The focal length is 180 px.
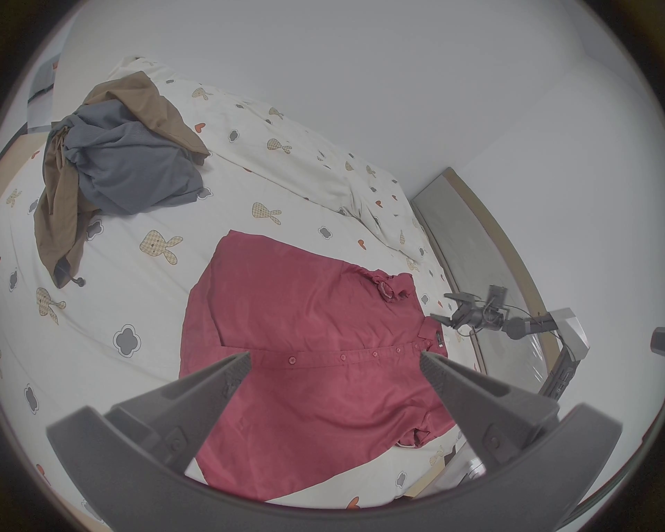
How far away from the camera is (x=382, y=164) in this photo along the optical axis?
3.452 feet

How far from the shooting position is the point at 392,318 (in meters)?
0.481

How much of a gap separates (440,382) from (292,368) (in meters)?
0.257

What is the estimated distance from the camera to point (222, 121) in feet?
1.485

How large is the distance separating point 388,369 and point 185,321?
0.425 metres

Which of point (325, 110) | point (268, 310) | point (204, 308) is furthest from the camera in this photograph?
point (325, 110)

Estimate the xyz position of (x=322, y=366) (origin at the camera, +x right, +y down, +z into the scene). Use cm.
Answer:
(-1.8, 18.0, 29.7)

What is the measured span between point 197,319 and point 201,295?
1.44 inches

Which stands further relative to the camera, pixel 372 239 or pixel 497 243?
pixel 497 243

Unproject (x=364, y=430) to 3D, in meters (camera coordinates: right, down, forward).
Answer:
(0.059, 0.303, 0.255)

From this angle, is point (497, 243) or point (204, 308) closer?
point (204, 308)

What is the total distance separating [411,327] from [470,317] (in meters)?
0.174

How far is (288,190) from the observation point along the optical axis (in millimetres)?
537

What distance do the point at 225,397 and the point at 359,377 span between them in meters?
0.329

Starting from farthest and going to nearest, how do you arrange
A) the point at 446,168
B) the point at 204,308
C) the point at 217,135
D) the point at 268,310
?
the point at 446,168, the point at 217,135, the point at 268,310, the point at 204,308

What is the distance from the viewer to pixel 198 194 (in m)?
0.339

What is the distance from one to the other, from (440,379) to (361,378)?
1.039ft

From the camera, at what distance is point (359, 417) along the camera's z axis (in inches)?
10.86

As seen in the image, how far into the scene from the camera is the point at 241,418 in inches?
7.27

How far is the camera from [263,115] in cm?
60.5

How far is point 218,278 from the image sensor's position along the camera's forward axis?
27.4 cm

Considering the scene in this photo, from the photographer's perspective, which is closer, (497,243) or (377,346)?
(377,346)

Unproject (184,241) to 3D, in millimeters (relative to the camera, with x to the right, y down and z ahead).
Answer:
(-277, -47, 276)
